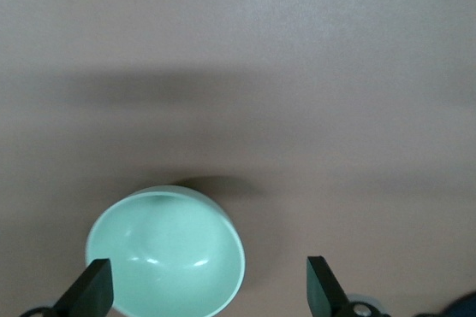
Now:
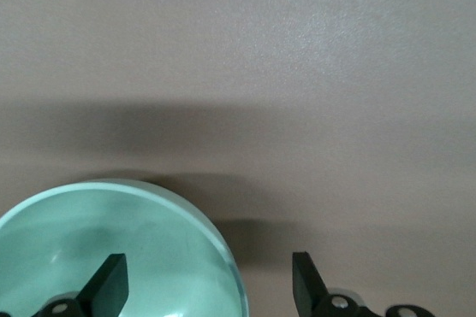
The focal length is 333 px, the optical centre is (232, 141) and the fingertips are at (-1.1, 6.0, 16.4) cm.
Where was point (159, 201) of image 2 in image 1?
[186, 198]
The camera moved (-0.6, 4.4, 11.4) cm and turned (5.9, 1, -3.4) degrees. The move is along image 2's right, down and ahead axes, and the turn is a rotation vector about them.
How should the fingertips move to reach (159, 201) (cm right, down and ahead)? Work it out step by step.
In image 1: (186, 198)
Lens distortion: small
With the camera's turn undone = (186, 198) rotated by (-5.9, -1, 3.4) degrees = (175, 231)
Disparity in y = 231 − 201 = 30 px
Pixels from centre = 231 − 141 = 90 px
Depth = (focal length × move down − pixels from centre × move ahead) / disparity = (333 × 4.4 − 90 × 11.4) / 30 = (1465.2 − 1026) / 30 = 439.2 / 30 = 14.6 cm
Right of the camera = (x − centre x) × depth / focal length = (159 − 232) × 14.6 / 333 = -3.2 cm
Down from the camera = (y − centre y) × depth / focal length = (201 − 141) × 14.6 / 333 = 2.6 cm
Offset = (right, down, depth) − fingertips = (-3.2, 2.6, 14.6) − (-1.1, 6.0, 16.4) = (-2.1, -3.4, -1.8) cm
Between the fingers? no
